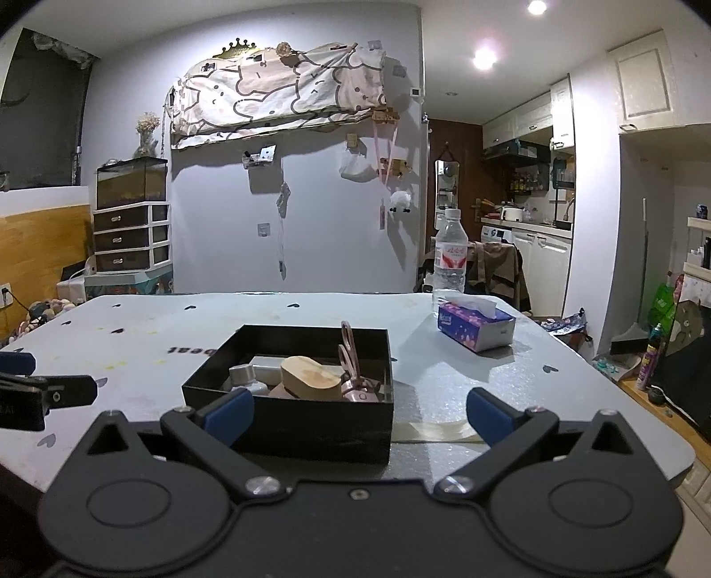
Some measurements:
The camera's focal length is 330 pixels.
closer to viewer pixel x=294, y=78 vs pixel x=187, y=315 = pixel x=187, y=315
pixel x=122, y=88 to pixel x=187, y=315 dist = 1.470 m
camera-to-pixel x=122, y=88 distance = 1.058 m
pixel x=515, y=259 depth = 1.253 m
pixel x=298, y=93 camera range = 1.119 m
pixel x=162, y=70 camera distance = 1.056 m
